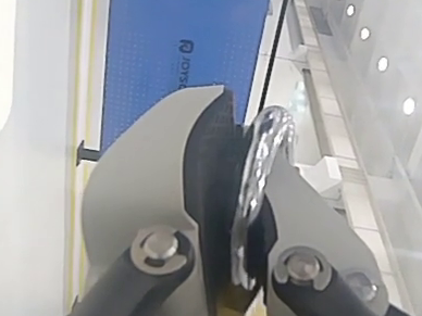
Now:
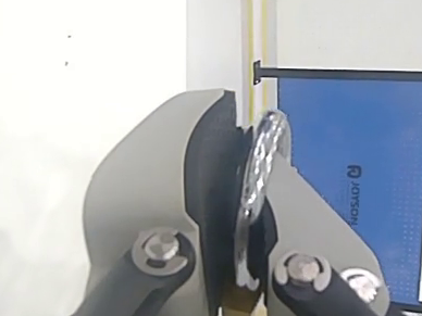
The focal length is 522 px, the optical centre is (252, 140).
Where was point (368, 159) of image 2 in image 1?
[201, 34]
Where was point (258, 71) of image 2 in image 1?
out of view
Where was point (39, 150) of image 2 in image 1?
out of view
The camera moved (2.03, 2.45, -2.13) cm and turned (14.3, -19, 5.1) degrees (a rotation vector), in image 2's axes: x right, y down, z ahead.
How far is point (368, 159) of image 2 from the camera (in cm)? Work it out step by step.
In image 1: (201, 34)
Lens distortion: small
Corrected for the turn = (201, 34) rotated by (-14.3, 19, -5.1) degrees = (373, 163)
Shift in x = 373 − 368 = 5 px, too small to triangulate
Depth ≈ 308.3 cm
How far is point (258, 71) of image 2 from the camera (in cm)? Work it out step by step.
In image 1: out of view, so can't triangulate
Depth ≈ 318.4 cm
